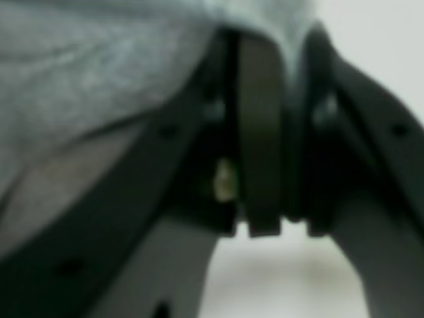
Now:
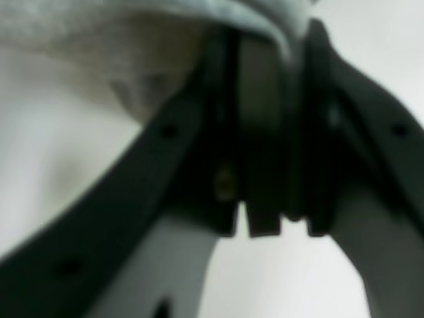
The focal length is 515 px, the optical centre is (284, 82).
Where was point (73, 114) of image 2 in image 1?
hidden
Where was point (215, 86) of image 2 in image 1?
on the gripper
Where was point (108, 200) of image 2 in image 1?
on the gripper
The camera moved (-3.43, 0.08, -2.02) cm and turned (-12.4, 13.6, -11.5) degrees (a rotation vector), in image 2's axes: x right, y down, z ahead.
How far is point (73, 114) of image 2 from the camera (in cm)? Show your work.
In image 1: hidden, so can't triangulate
Depth by eye ≈ 18.2 cm
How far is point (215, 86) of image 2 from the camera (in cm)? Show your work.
In image 1: it moves with the camera, so can't triangulate
Depth by eye ≈ 9.7 cm
